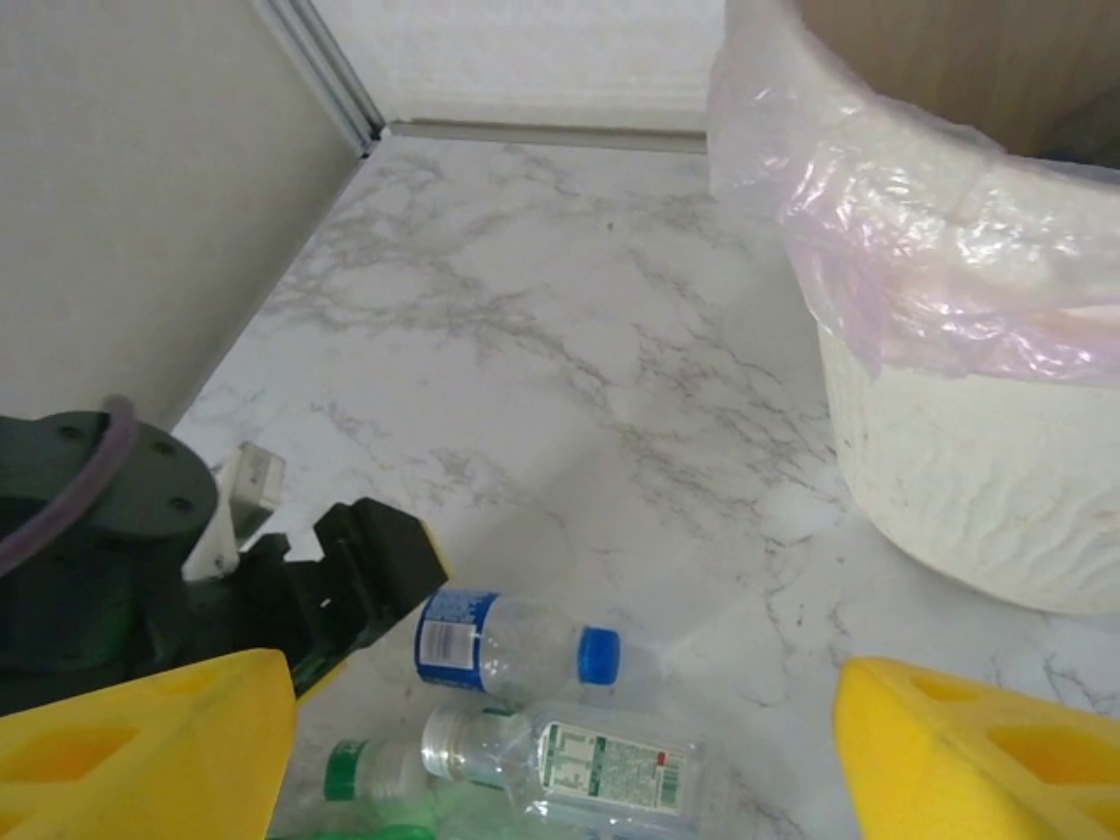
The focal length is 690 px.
Operator: Would you mind estimating how wide the blue-capped bottle at (511, 648) is? (Unit: centimeters) Roughly is fine. Say it as you would aloud.
Robot: Six centimetres
Operator: Depth to the blue-capped bottle at (511, 648), please. (Unit: centimeters) Roughly is fine. Say it as you would aloud.
Robot: Thirty-nine centimetres
Operator: What's the distance between the blue cap at (601, 646) and the blue-capped bottle at (511, 648)? (Unit: centimeters) Roughly is fine. Say it as you would aloud.
Robot: Five centimetres
Operator: Find the depth of the blue cap at (601, 646). (Unit: centimeters) Roughly is fine. Say it as you would aloud.
Robot: Thirty-eight centimetres
